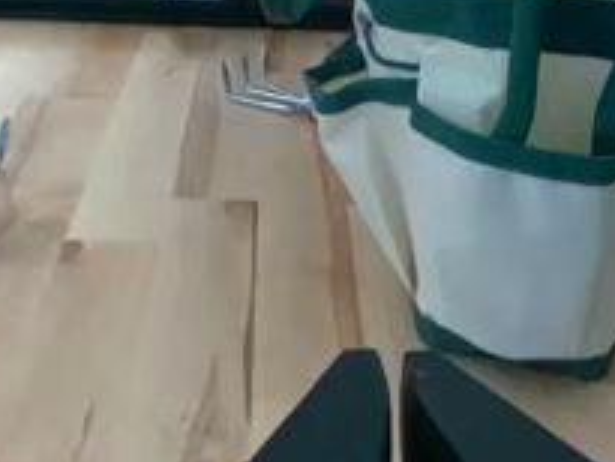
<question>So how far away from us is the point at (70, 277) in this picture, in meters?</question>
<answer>Estimated at 0.426 meters.</answer>
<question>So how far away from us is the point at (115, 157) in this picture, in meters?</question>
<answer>Estimated at 0.517 meters.</answer>
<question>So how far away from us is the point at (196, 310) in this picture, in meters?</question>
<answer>Estimated at 0.413 meters.</answer>
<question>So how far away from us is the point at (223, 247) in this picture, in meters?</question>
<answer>Estimated at 0.454 meters.</answer>
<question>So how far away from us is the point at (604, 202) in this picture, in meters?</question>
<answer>Estimated at 0.325 meters.</answer>
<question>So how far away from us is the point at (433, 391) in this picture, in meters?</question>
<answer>Estimated at 0.094 meters.</answer>
